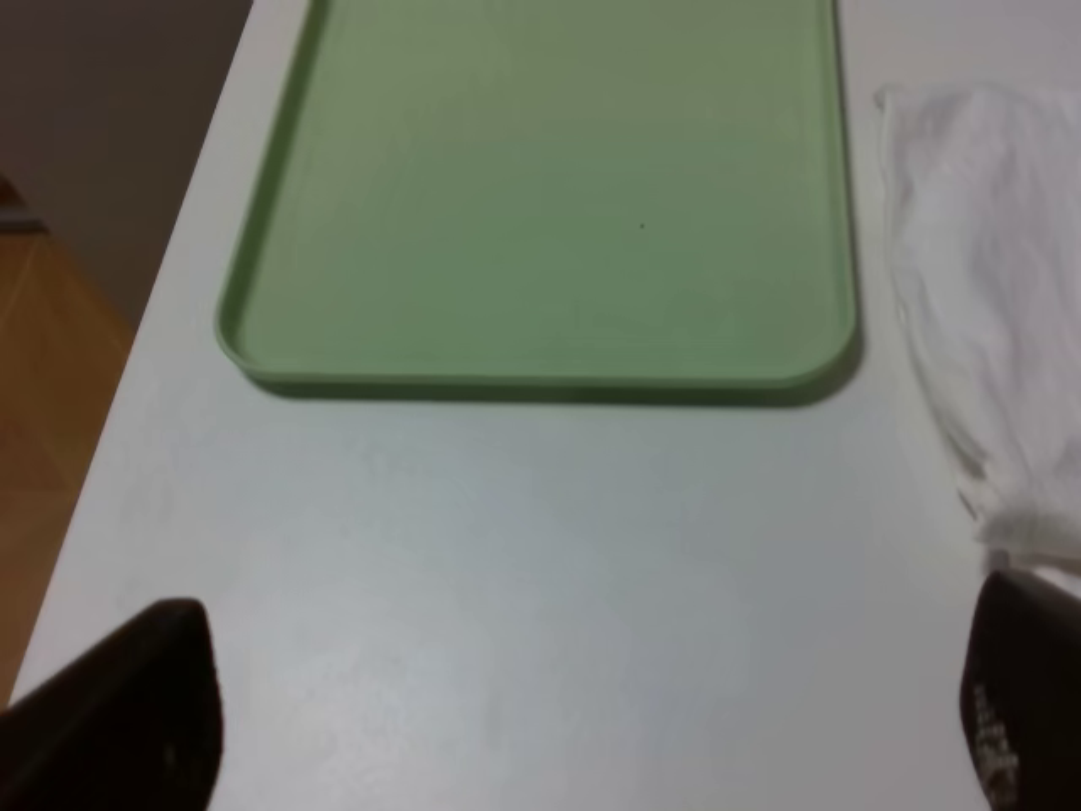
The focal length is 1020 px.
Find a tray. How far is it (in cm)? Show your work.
Pixel: (541, 188)
Opposite edges: (254, 201), (848, 201)
Size in pixels = 848 − 254 = 594 px
True size ≈ 25.4 cm
Distance = focal length × true size ÷ size in pixels = 1020 × 25.4 ÷ 594 = 43.6 cm
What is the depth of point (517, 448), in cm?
38.5
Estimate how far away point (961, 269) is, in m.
0.378
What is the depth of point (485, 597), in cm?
35.6
